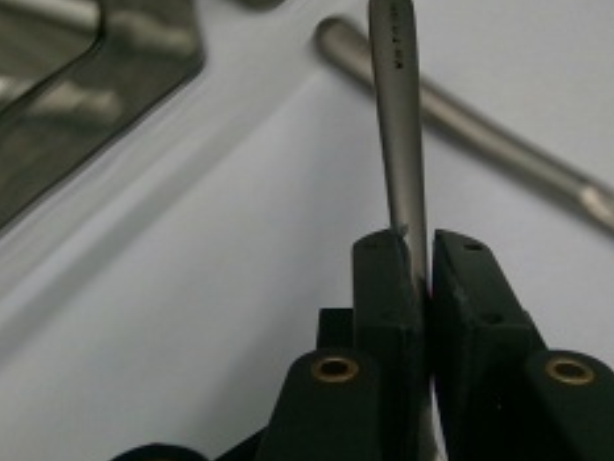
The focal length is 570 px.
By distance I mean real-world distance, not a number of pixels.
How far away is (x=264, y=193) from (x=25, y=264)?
0.069 meters

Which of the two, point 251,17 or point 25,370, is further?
point 251,17

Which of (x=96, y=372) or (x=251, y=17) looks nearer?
(x=96, y=372)

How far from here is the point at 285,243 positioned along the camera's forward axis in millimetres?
164

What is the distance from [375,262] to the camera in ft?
0.312

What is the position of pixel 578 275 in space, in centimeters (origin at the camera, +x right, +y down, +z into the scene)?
(7.6, 1.2, 15.2)

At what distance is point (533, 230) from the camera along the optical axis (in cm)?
16.1

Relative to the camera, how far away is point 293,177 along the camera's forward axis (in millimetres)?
176

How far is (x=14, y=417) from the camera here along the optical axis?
14.5cm

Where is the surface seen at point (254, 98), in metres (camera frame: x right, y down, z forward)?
(-0.017, -0.044, 0.194)

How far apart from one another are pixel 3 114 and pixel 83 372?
0.224 ft

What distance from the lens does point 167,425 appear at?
0.461 ft

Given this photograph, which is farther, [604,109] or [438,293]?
[604,109]

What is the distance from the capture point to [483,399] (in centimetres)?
7.5

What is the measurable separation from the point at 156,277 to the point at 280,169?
0.159 feet

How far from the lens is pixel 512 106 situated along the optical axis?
0.185 metres

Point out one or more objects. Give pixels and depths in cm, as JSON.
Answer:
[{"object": "fork handle", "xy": [399, 96], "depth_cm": 12.6}]

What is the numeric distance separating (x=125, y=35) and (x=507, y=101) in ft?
0.394
